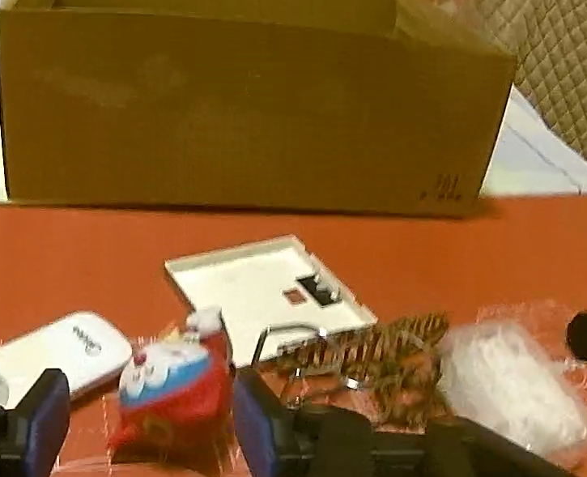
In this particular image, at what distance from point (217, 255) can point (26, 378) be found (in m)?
0.14

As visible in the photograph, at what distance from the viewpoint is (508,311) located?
0.37 metres

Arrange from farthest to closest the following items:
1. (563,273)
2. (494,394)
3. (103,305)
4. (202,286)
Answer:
(563,273), (202,286), (103,305), (494,394)

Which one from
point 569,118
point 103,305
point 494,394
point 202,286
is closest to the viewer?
point 494,394

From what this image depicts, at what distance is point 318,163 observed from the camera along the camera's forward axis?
0.39 meters

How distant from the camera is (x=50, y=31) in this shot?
0.990 ft

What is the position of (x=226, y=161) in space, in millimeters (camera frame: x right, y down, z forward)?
(-42, -48, 377)

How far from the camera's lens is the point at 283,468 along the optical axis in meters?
0.10

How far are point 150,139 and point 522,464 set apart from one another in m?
0.31

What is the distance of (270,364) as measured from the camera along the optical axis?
28.7cm

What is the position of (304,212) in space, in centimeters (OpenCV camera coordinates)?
(0.8, -1.8, 41.8)

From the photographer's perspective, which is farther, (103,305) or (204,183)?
(204,183)

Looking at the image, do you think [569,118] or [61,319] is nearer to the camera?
[61,319]

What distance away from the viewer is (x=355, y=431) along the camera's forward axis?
0.326ft

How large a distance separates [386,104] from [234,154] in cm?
10.2

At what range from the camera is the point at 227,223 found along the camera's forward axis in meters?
0.39

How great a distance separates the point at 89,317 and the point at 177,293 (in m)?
0.06

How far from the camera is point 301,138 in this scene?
378mm

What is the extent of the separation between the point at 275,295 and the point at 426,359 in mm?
94

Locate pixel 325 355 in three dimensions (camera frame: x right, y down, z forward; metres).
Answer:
(0.017, 0.057, 0.294)

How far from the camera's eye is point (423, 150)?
15.92 inches

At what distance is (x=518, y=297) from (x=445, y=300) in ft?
0.19

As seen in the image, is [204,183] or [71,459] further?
[204,183]
